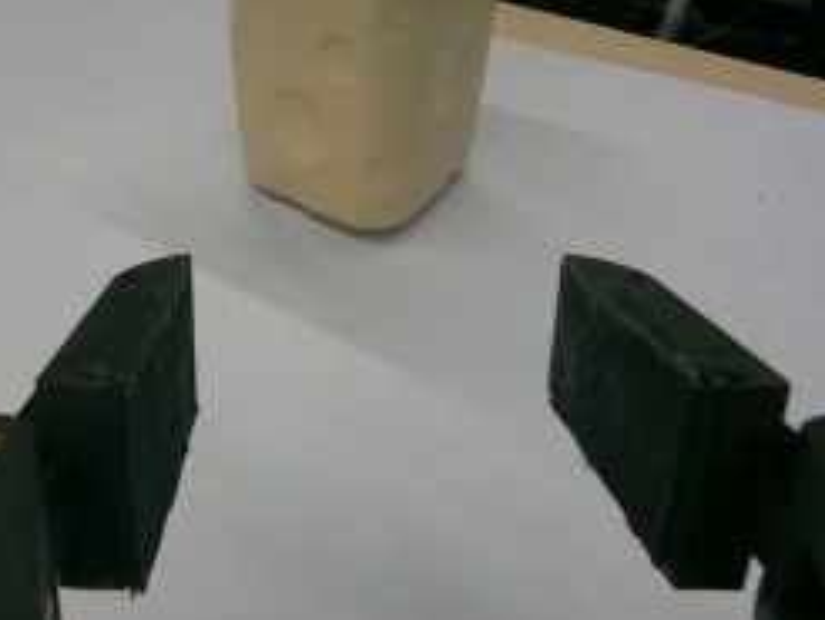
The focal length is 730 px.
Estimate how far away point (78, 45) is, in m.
0.43
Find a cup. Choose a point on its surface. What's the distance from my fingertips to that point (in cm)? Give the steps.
Where the fingertips would meet: at (371, 306), depth ≈ 11.2 cm
Cup: at (360, 35), depth ≈ 23.2 cm
Forward = object depth - fingertip depth = 23.2 - 11.2 = 12.0 cm
Right of the fingertips ≈ 0.6 cm
Down from the fingertips ≈ -7.9 cm
Total distance = √(forward² + right² + down²) = √(12.0² + 0.6² + (-7.9)²) = 14.4 cm
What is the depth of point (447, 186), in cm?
31.8
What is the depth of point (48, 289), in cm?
27.1
